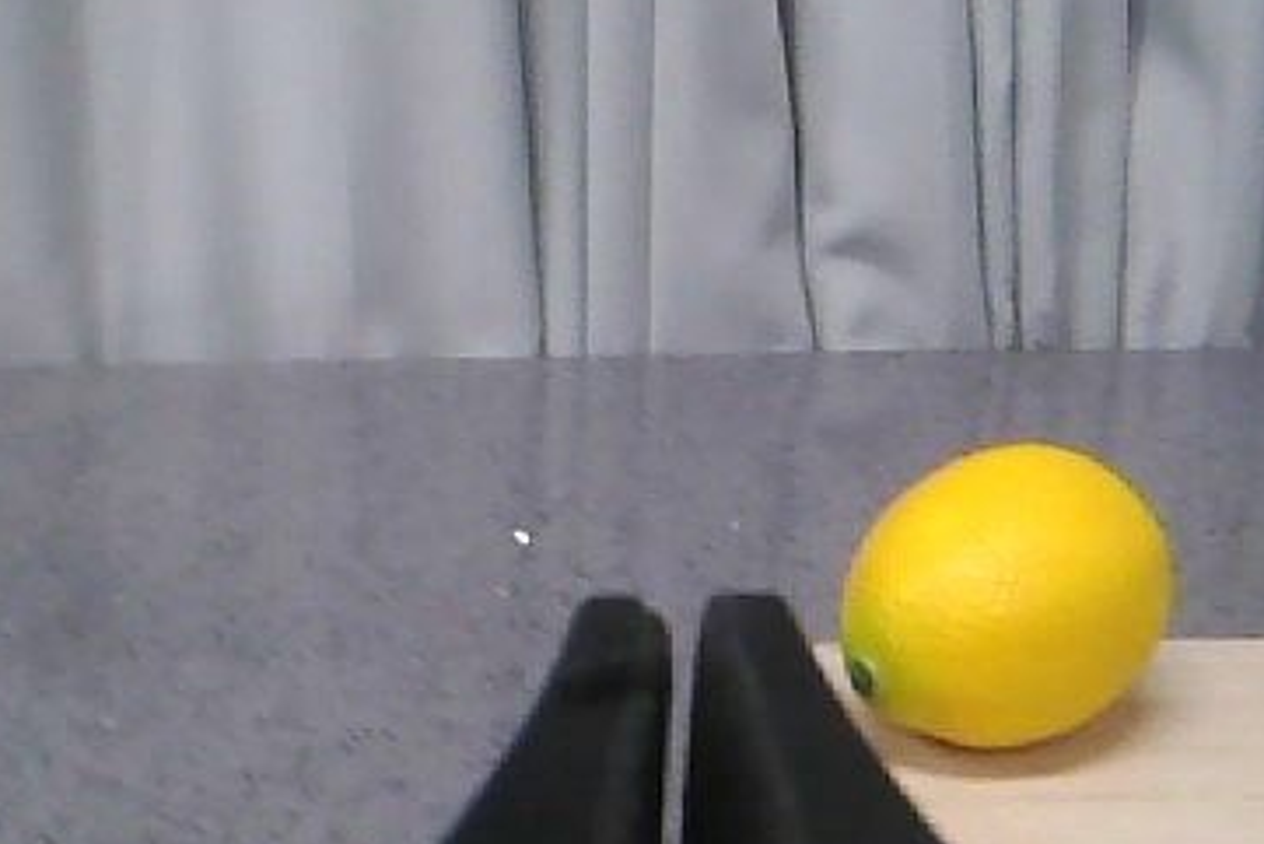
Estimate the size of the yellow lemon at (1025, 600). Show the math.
True span ≈ 7.1 cm
Edge pixels: (862, 546), (1158, 644)
Span in pixels = √((1158 - 862)² + (644 - 546)²) = 312 px
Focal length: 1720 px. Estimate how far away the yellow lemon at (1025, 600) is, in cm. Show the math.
Depth = focal length × true span / span in pixels = 1720 × 7.1 / 312 = 39.1 cm
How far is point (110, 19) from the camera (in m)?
0.737
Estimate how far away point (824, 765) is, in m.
0.089
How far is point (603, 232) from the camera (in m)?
0.759
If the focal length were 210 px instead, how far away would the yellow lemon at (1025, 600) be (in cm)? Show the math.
Depth = focal length × true span / span in pixels = 210 × 7.1 / 312 = 4.8 cm
